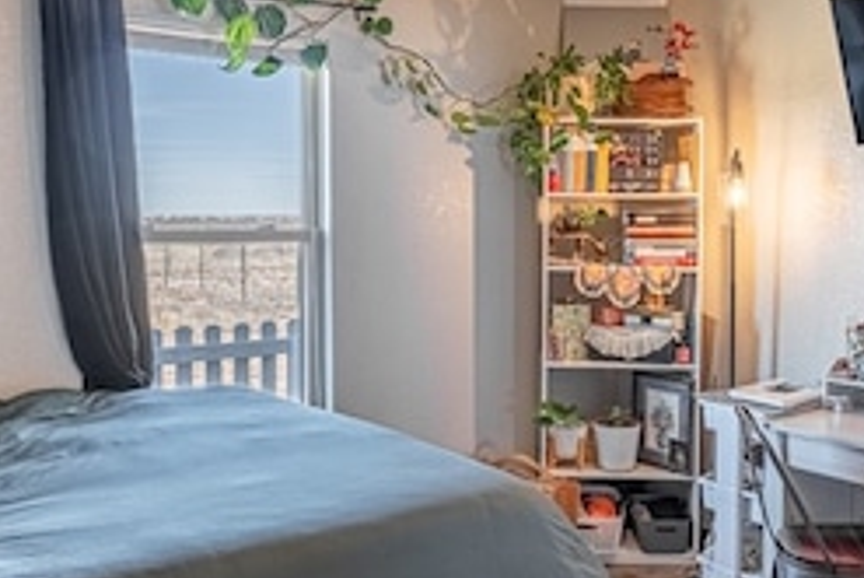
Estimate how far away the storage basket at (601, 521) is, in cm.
373.4
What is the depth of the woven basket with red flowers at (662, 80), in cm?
382.0
